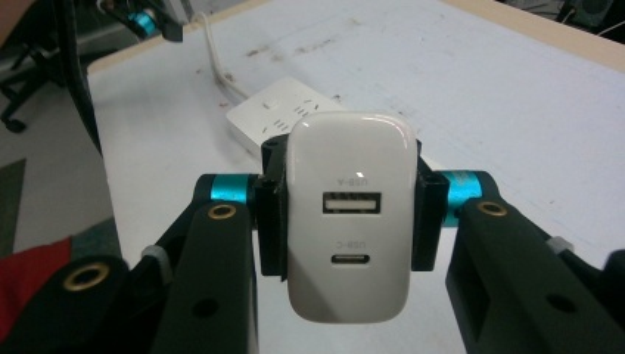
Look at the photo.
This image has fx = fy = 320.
<question>Ranked by vertical place in the image, with rank 1 nearest the top edge, which of the white USB charger or the strip has the higher-numbered rank?</question>
<answer>The white USB charger.</answer>
<question>If the two objects were actually the same size, which would look bigger in the image, the strip or the white USB charger?</question>
<answer>The white USB charger.</answer>
<question>To crop the white USB charger out of the photo while keeping the strip, which edge should you trim from: bottom or top?</question>
<answer>Bottom.</answer>
<question>Would an on-camera flash light the white USB charger more strongly than the strip?</question>
<answer>Yes.</answer>
